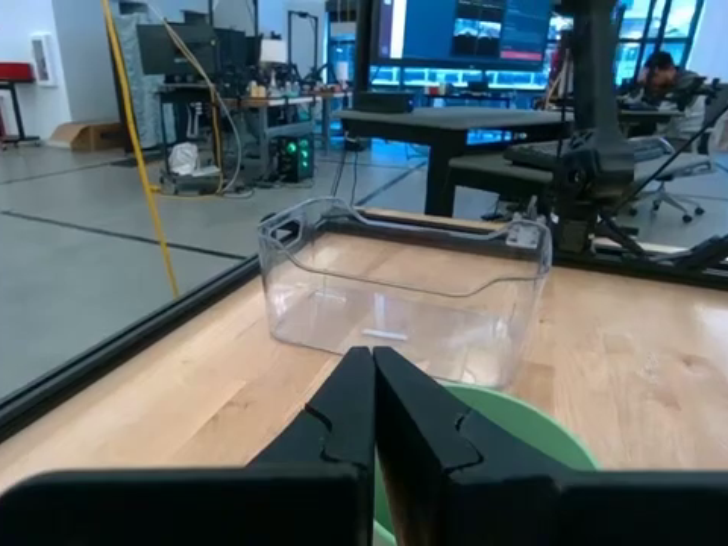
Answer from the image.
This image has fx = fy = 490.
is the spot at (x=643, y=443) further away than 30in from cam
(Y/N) N
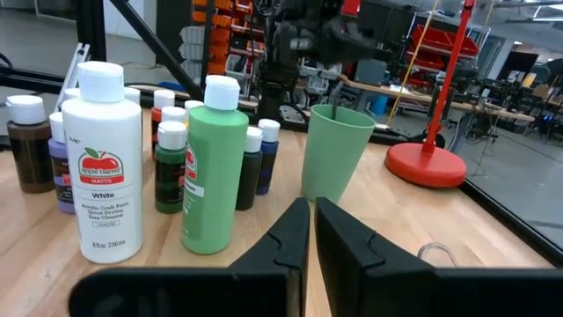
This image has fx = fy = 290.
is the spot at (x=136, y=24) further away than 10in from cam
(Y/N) Y
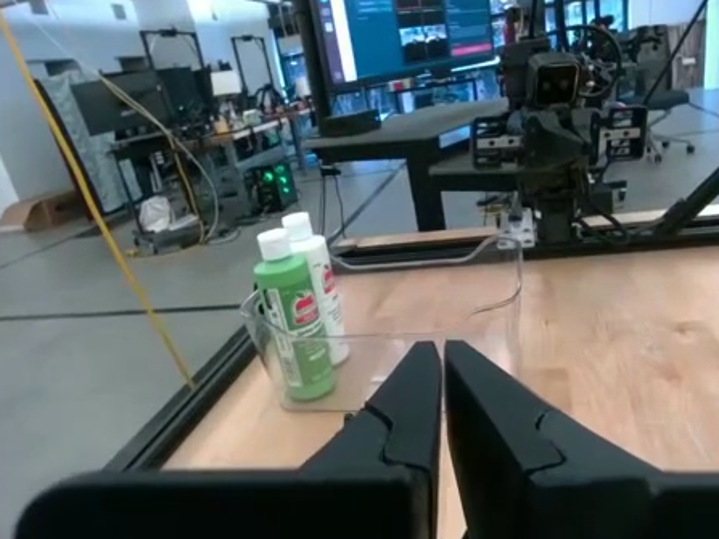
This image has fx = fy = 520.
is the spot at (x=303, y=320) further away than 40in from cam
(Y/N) N
